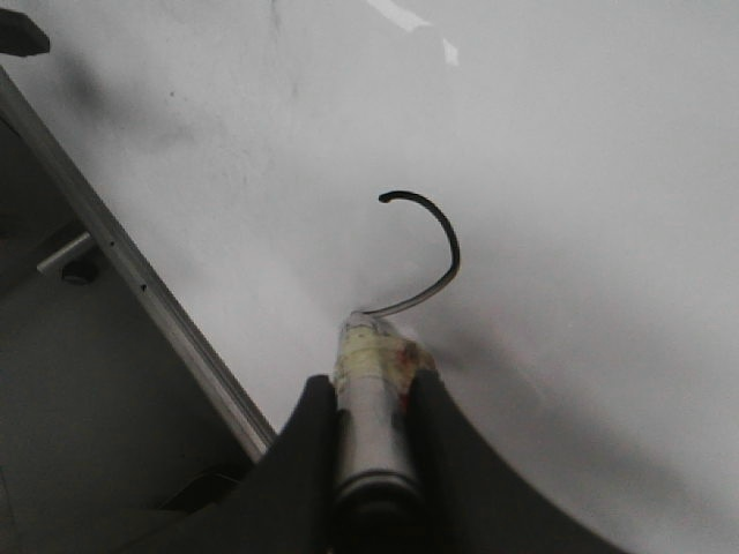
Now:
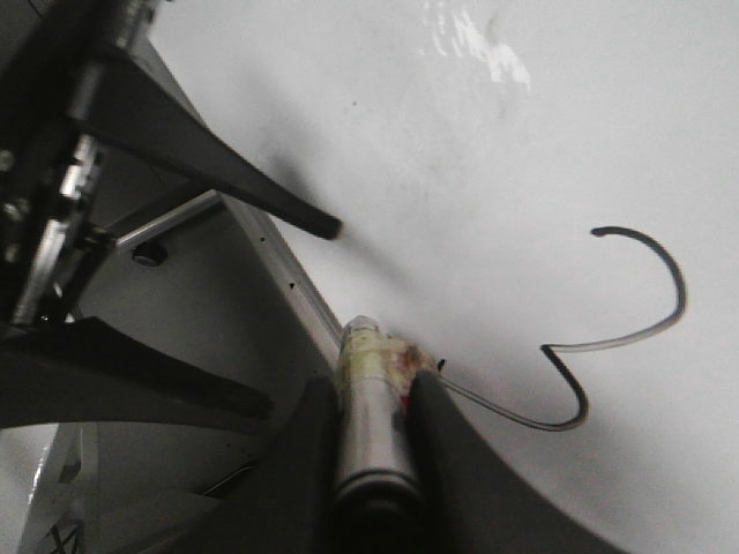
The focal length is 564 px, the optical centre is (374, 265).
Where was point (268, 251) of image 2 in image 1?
[118, 255]
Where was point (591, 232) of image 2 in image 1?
[379, 198]
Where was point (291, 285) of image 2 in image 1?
[143, 287]
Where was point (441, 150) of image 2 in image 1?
[250, 133]
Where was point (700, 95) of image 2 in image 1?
[446, 55]
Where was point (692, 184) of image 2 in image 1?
[451, 142]
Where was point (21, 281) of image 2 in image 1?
moved
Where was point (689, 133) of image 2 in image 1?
[443, 93]
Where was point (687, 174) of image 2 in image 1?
[446, 133]
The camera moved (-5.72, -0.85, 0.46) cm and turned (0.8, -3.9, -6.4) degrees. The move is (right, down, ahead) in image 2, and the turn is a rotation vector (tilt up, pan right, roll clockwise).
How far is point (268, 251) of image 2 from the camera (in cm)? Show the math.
In image 1: (118, 255)
Lens distortion: small
Without the rotation = (118, 255) rotated by (-0.8, 3.9, 6.4) degrees = (165, 237)
Disparity in x = 165 - 268 = -103 px
Pixels from centre = 165 - 374 = -209 px
Depth = (focal length · move right - pixels from centre · move ahead) / disparity = (564 · (-5.72) - (-209) · 0.46) / (-103) = (-3226.08 - (-96.14)) / (-103) = -3129.94 / (-103) = 30.4 cm
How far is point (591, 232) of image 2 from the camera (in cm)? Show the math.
In image 1: (379, 198)
Lens distortion: small
Without the rotation = (379, 198) rotated by (-0.8, 3.9, 6.4) degrees = (424, 209)
Disparity in x = 424 - 591 = -167 px
Pixels from centre = 424 - 374 = 50 px
Depth = (focal length · move right - pixels from centre · move ahead) / disparity = (564 · (-5.72) - 50 · 0.46) / (-167) = (-3226.08 - 23) / (-167) = -3249.08 / (-167) = 19.5 cm
